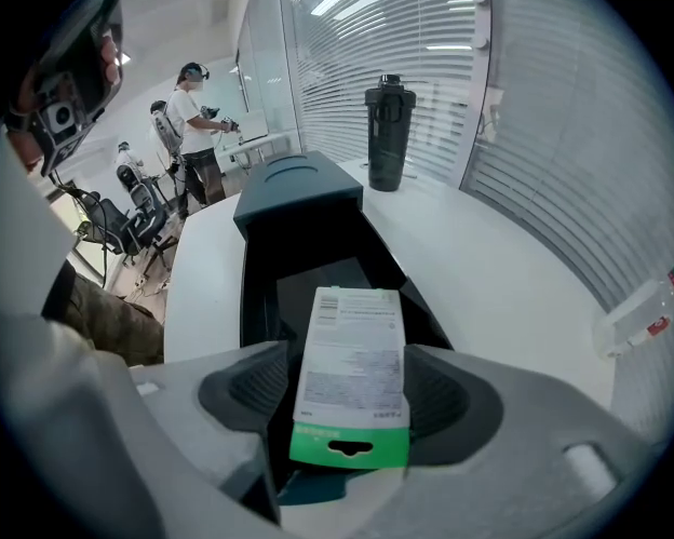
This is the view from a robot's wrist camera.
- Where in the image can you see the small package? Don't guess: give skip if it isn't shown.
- (351, 344)
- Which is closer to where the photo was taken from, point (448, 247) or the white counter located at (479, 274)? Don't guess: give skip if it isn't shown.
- The white counter located at (479, 274)
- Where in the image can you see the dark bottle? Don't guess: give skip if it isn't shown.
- (387, 121)
